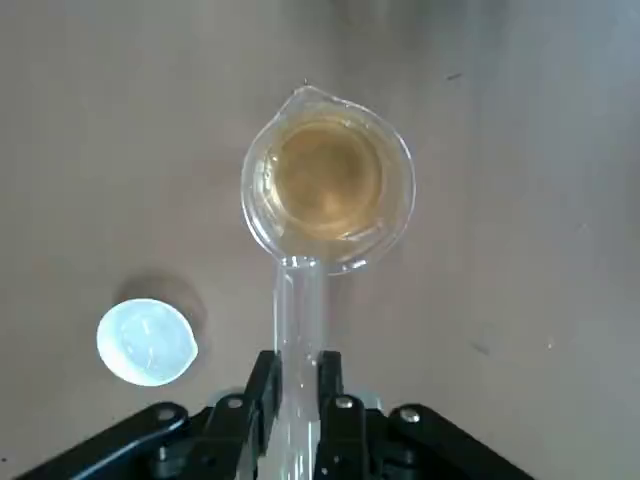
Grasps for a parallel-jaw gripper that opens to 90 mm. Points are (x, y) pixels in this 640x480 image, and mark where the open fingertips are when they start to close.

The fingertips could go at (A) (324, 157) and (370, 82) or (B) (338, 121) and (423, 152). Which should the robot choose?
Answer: A

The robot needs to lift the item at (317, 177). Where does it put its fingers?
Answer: [[266, 97], [429, 151]]

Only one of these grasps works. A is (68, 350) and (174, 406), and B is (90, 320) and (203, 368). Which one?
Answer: B

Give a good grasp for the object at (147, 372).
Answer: [[100, 297], [206, 362]]

